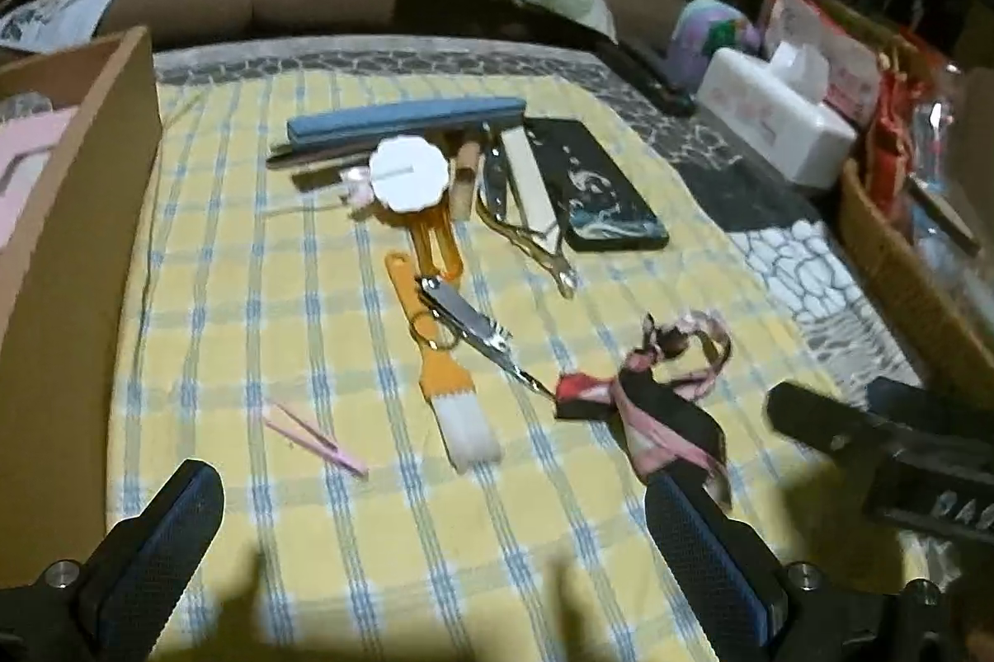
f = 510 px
Give me the width of the white round disc, please. Use a full sentence. Answer: To grasp the white round disc, the gripper must open about 4.5 cm.
how far is the pale flat stick at (530, 181) from the orange-handled brush at (442, 367) in real life
Use a full sentence. Answer: Measured point to point, the orange-handled brush and the pale flat stick are 15.3 cm apart.
Camera distance of the black patterned case at (595, 185)? Use a full sentence. Answer: The distance from the camera to the black patterned case at (595, 185) is 32.8 cm.
Depth of the yellow checked cloth from the viewer? Use a full sentence. Answer: The z-distance from the camera to the yellow checked cloth is 14.6 cm.
What's the as-the-crow-flies distance from the white round disc at (411, 175) to the cardboard box at (50, 301)? Use a full sentence. Answer: The distance separating the white round disc and the cardboard box is roughly 19.8 cm.
The yellow checked cloth at (355, 631) and the blue long case at (405, 119): distance? Use a full sentence. Answer: A straight line from the yellow checked cloth to the blue long case at (405, 119) would be 26.5 cm long.
